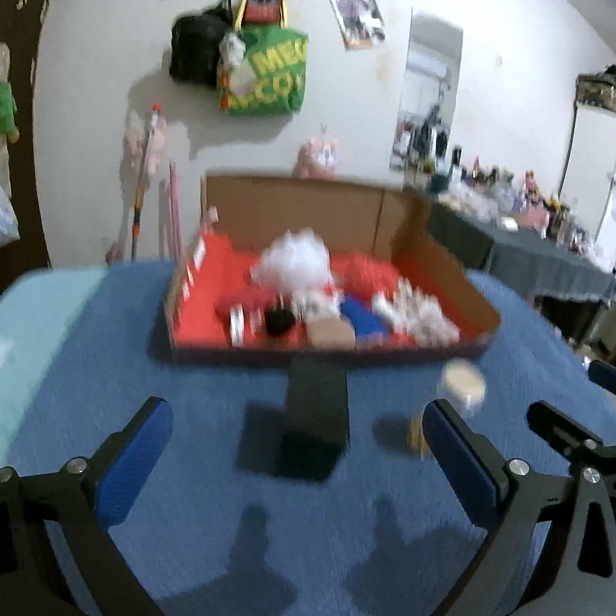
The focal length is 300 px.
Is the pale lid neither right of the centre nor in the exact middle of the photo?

no

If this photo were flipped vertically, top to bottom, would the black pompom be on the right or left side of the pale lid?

left

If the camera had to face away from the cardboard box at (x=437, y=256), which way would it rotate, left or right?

left

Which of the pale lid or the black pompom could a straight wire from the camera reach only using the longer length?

the black pompom

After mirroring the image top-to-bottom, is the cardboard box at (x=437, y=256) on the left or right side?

right

